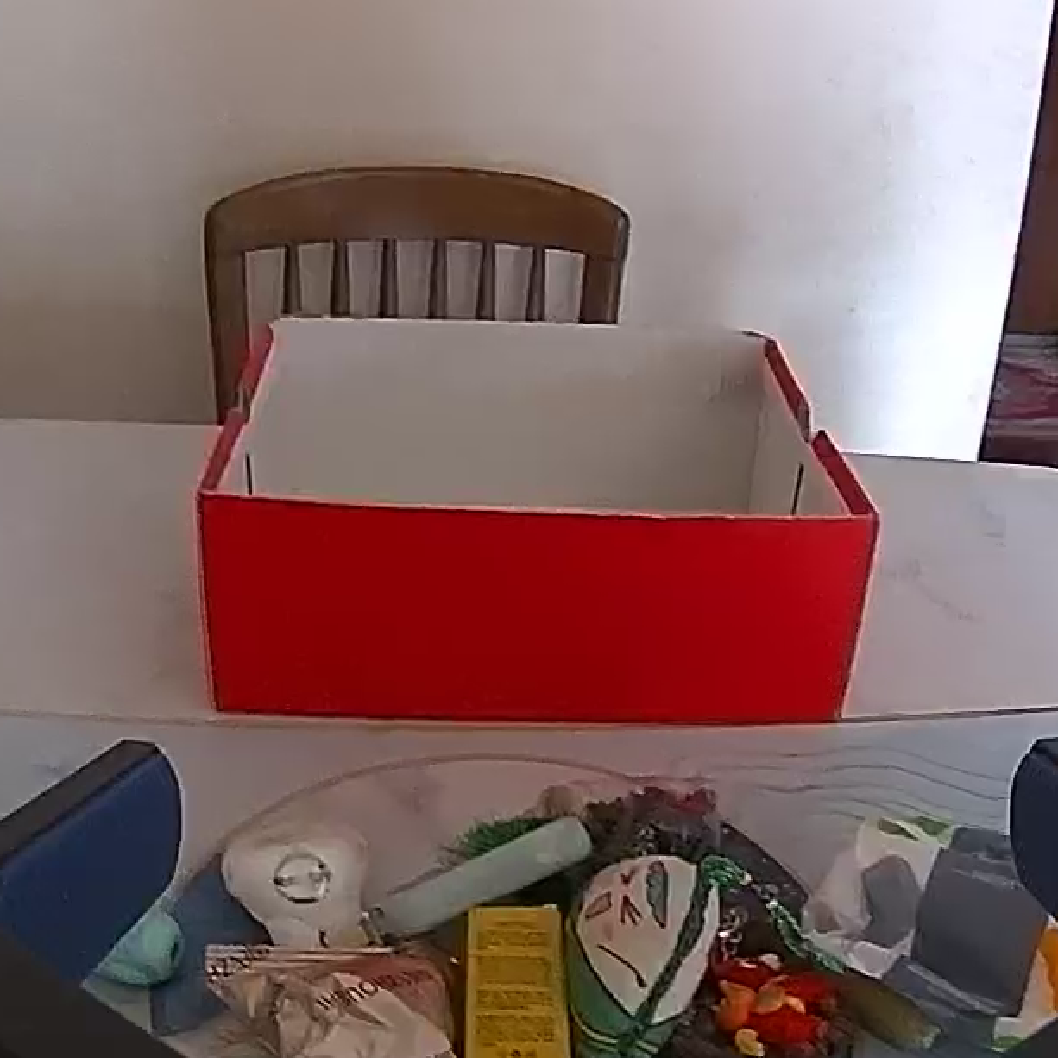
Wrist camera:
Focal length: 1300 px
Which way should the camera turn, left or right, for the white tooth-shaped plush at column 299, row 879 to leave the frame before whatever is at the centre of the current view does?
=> right
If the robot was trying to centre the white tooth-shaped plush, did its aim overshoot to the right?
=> yes
